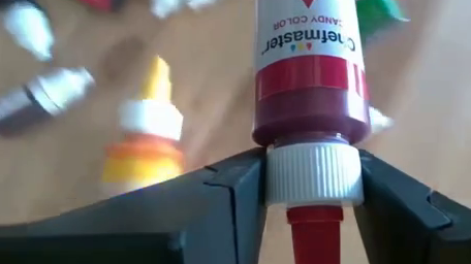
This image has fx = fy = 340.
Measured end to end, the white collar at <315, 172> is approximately 2.5 cm.
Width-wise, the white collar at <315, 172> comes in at 1.5 cm.
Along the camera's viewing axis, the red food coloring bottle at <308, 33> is 9.8 cm out.
